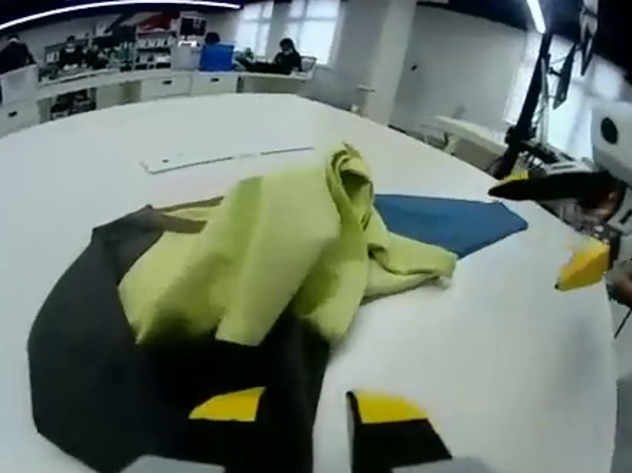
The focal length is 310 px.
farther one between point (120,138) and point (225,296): point (120,138)
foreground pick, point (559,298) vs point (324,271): point (324,271)
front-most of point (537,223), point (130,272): point (130,272)
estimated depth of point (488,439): 134 millimeters
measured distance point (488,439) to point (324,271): 158 millimeters
